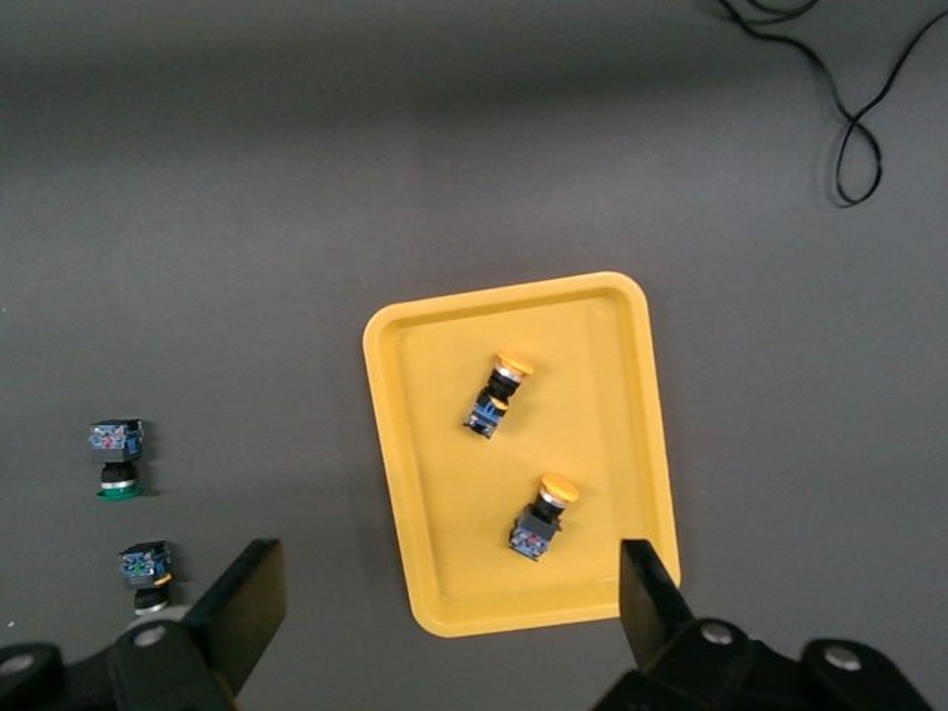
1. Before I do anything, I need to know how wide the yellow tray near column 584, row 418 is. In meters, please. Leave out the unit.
0.265
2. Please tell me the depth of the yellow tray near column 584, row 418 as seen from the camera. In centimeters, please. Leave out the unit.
56.2
